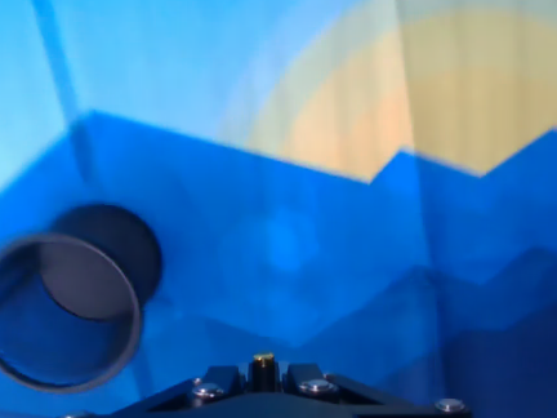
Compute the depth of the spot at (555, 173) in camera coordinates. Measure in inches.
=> around 15.6 inches
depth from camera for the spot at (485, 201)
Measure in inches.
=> around 15.7 inches
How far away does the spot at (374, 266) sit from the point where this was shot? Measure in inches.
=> around 15.9 inches
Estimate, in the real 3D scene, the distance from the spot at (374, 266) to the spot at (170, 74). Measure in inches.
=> around 7.4 inches
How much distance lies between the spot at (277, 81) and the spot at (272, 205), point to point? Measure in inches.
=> around 3.2 inches
